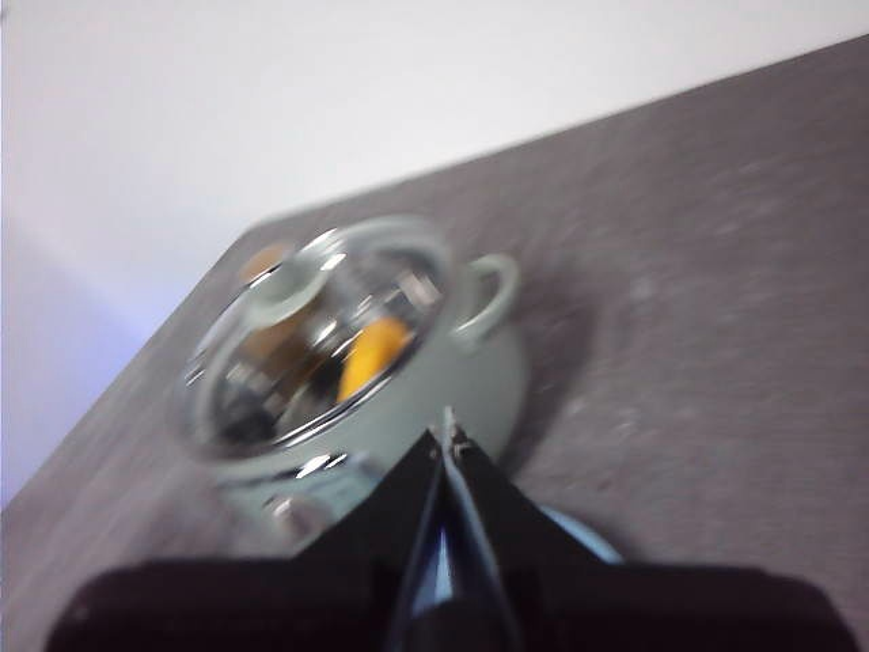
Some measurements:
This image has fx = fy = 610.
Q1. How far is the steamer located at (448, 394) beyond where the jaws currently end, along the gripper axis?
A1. Around 8.8 inches to go.

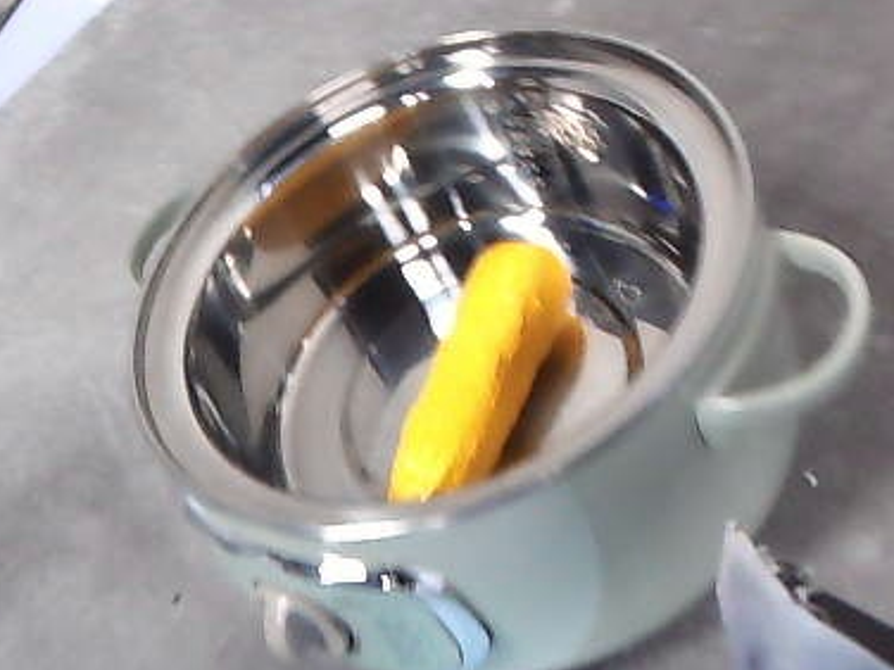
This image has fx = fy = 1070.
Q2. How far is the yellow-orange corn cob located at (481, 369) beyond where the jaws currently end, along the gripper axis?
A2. Around 10.6 inches to go.

